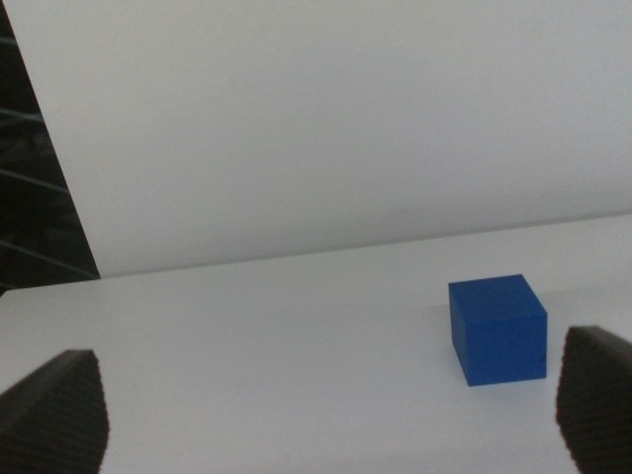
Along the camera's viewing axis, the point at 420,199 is 0.625 m out.
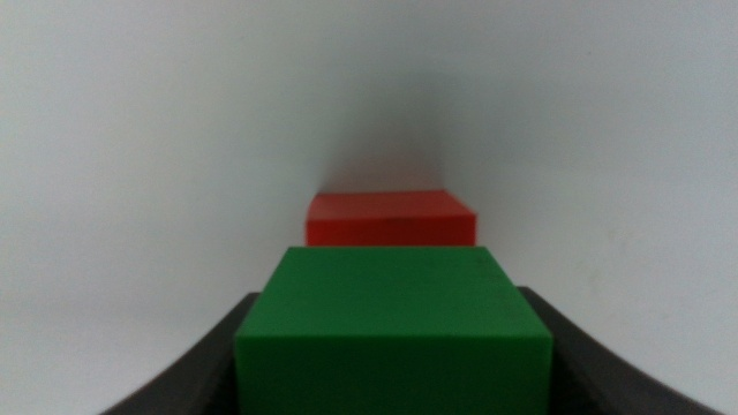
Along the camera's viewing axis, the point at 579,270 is 0.206 m out.
